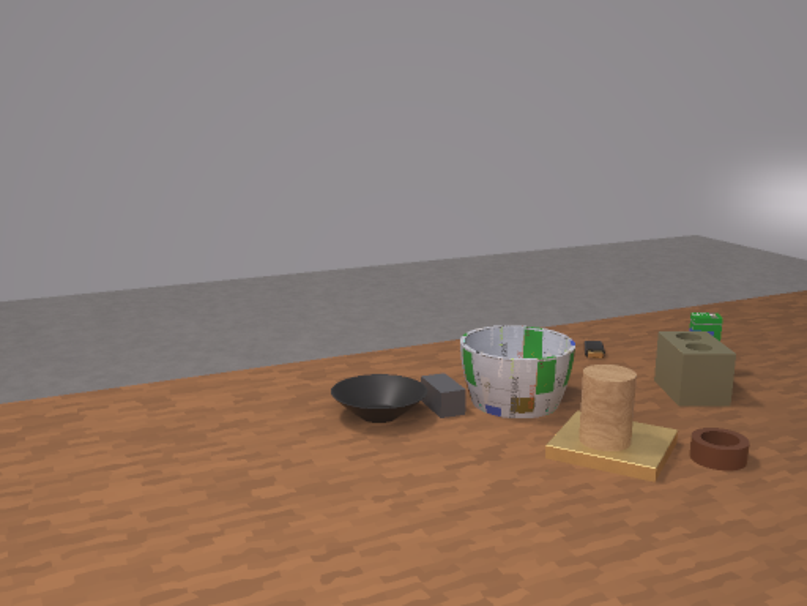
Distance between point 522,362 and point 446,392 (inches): 3.1 inches
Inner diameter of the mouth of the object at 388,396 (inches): 3.5 inches
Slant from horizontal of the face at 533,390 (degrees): 78 deg
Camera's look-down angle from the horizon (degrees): 15 deg
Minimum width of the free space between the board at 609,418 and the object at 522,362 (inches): 1.0 inches
